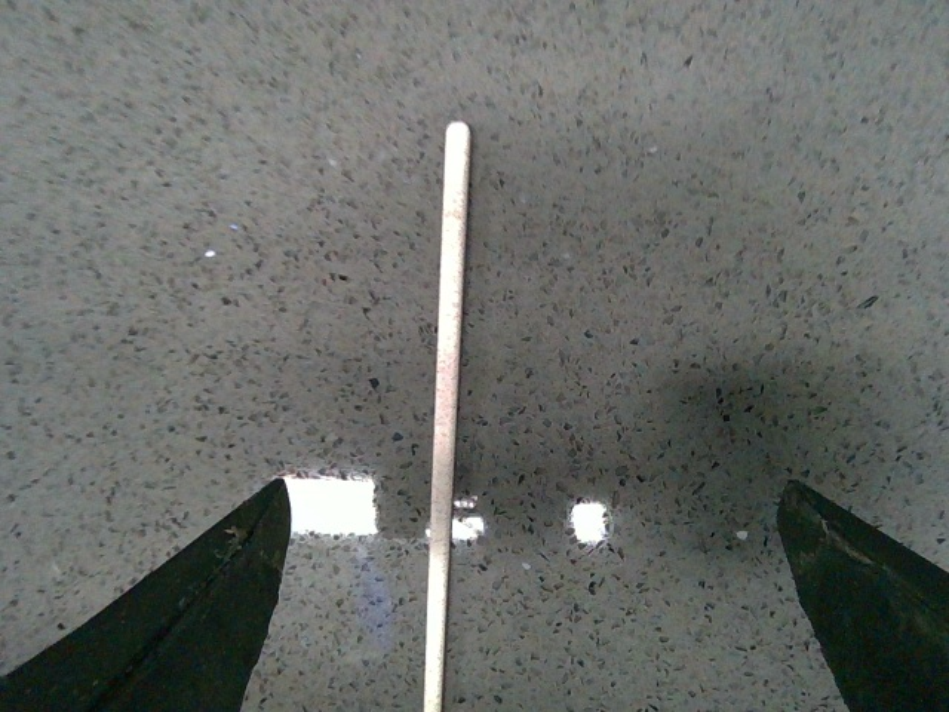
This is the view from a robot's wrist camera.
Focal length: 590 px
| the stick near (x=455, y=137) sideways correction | Left by 1.4 cm. |
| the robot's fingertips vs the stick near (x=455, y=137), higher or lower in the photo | Lower. |
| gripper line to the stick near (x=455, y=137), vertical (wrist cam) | Up by 4.0 cm. |
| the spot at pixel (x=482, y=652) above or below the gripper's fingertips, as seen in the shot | Below. |
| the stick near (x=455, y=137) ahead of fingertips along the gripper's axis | 11.0 cm. |
